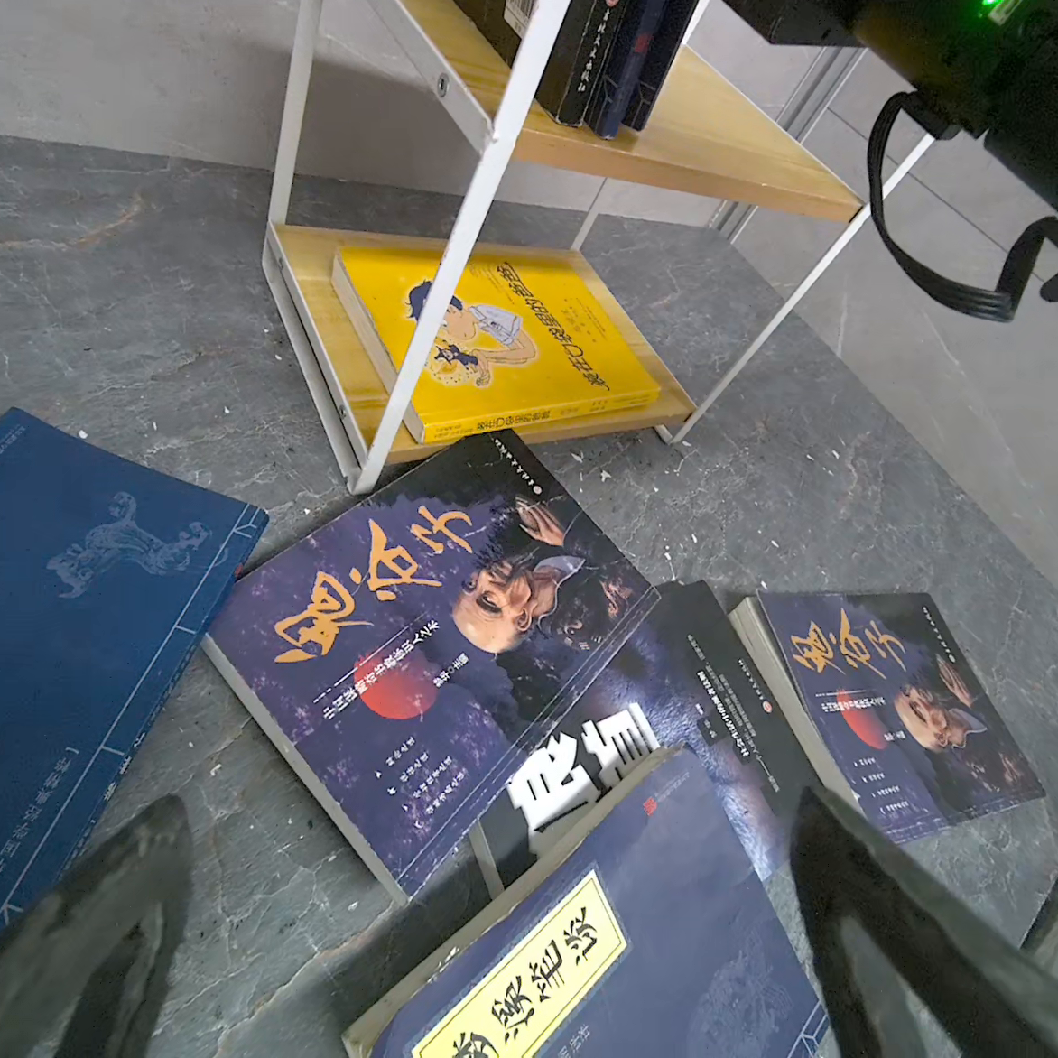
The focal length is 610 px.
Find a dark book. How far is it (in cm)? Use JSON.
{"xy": [408, 645], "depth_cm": 28.6}
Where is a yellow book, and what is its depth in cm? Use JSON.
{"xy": [528, 356], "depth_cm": 42.1}
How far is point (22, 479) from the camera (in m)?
0.276
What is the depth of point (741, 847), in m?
0.290
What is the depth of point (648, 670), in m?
0.349
